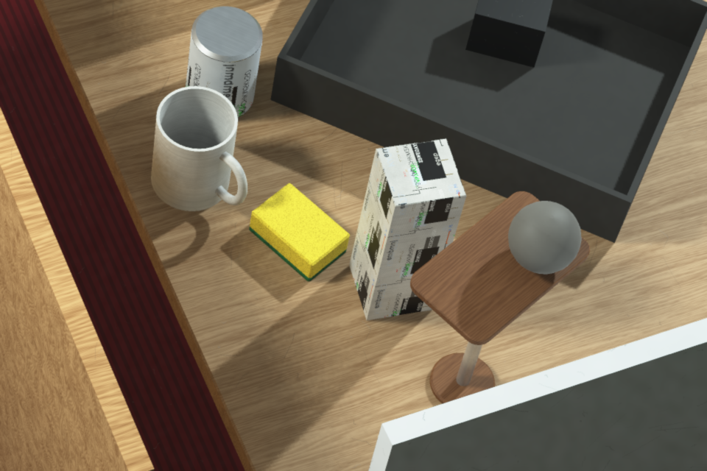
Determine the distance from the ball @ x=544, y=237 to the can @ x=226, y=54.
0.46 meters
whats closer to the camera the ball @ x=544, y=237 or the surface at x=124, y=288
the ball @ x=544, y=237
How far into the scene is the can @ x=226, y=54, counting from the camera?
2.28 meters
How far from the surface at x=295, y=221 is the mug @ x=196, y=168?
0.12 meters
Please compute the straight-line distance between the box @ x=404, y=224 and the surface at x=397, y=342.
0.17 meters
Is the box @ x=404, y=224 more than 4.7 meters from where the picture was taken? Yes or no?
no
